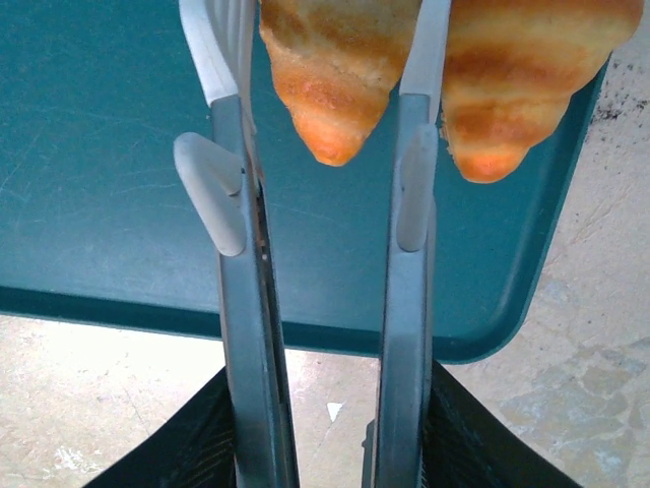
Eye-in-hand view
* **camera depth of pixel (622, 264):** 22.0 cm.
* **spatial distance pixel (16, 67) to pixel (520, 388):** 31.2 cm.
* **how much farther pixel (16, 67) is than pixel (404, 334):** 10.0 cm.
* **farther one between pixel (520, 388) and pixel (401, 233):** Pixel (520, 388).
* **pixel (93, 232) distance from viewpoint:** 19.7 cm.
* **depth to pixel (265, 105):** 18.3 cm.
